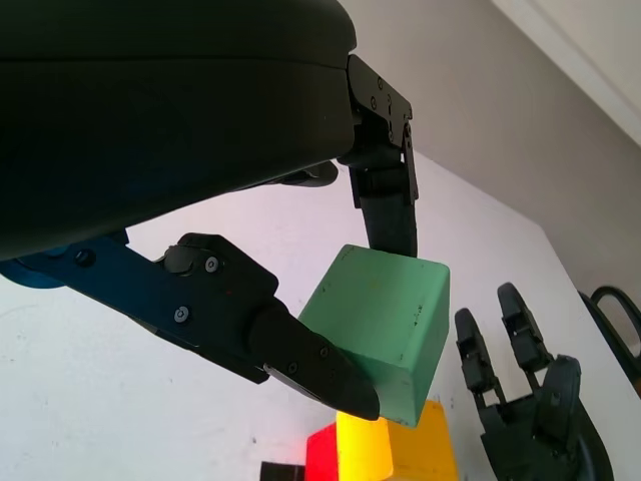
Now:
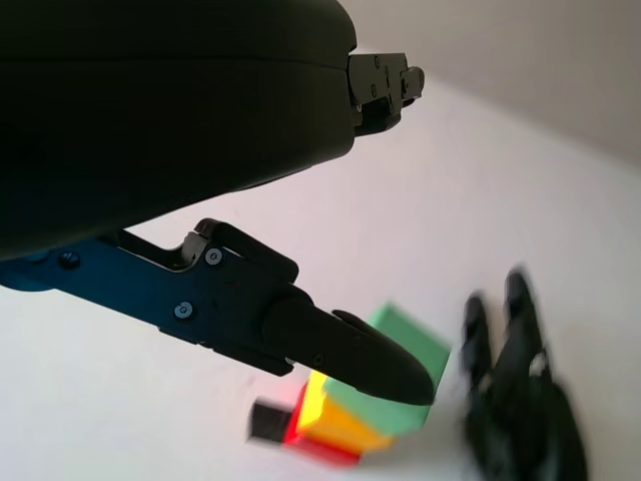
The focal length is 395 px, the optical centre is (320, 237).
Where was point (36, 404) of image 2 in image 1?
out of view
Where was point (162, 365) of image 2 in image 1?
[170, 430]
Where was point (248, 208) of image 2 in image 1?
[229, 226]
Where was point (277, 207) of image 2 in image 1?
[259, 224]
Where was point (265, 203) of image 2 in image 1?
[246, 220]
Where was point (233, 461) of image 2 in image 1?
out of view
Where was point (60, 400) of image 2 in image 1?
out of view
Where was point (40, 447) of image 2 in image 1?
out of view
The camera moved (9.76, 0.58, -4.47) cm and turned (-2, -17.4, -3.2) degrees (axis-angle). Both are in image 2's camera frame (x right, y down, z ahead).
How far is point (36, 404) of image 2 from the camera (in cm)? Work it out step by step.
In image 1: out of view, so can't triangulate
Depth by eye ≈ 25.9 cm
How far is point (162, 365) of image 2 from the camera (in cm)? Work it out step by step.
In image 1: (170, 430)
Lens distortion: small
Without the rotation = (170, 430) rotated by (2, 17.4, 3.2) degrees = (289, 396)
Parallax in x = 289 − 162 = 127 px
Pixels from centre = 289 − 320 = -31 px
Depth = (focal length × move right − pixels from centre × move ahead) / parallax = (395 × 9.76 − (-31) × (-4.47)) / 127 = (3855.2 − 138.57) / 127 = 3716.63 / 127 = 29.3 cm
